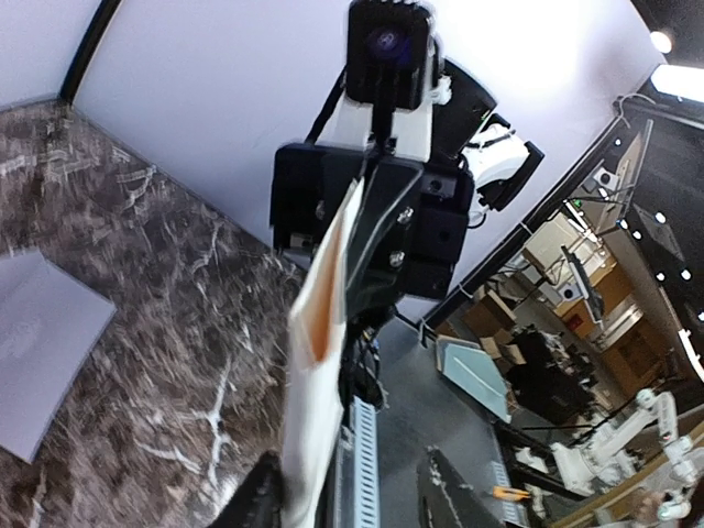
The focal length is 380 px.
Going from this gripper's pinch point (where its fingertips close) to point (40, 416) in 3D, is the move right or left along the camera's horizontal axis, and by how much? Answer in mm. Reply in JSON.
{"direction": "left", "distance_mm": 272}

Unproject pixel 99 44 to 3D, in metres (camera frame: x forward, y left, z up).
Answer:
(0.608, 0.533, 0.484)

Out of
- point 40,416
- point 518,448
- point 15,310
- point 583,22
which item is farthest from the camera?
point 518,448

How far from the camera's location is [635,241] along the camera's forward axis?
13.886 ft

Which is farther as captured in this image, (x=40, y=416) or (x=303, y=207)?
(x=40, y=416)

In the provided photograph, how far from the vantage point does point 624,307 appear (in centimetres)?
414.5

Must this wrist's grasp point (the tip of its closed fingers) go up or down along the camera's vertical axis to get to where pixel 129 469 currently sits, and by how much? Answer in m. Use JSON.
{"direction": "down", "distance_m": 0.132}

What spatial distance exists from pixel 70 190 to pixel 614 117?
1.045m

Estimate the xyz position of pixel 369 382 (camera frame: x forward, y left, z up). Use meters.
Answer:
(0.614, -0.044, -0.196)

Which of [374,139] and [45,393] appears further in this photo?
[45,393]

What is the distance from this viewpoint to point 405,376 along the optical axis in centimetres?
71.1

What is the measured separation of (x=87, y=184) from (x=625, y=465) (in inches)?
200.92

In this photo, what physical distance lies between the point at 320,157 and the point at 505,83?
0.642 m

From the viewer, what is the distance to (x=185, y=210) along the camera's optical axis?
635 mm

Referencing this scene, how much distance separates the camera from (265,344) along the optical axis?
53.0 centimetres

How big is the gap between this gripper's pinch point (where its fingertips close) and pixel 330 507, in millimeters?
368

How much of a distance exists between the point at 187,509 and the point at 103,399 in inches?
5.26

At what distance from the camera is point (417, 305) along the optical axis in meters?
0.900

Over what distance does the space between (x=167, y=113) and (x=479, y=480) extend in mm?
948

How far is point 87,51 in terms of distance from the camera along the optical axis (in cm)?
59.2

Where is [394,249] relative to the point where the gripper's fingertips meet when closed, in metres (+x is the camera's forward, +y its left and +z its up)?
(0.078, -0.021, 0.062)

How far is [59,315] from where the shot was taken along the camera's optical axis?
0.327 metres

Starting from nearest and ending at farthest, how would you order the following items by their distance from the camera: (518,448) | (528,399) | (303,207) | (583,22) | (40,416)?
1. (303,207)
2. (40,416)
3. (583,22)
4. (518,448)
5. (528,399)

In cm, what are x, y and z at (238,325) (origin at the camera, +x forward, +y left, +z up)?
(52.1, 15.0, -8.5)

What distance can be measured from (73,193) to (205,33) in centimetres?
40.0

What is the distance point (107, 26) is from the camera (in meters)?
0.589

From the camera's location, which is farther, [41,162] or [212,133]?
[212,133]
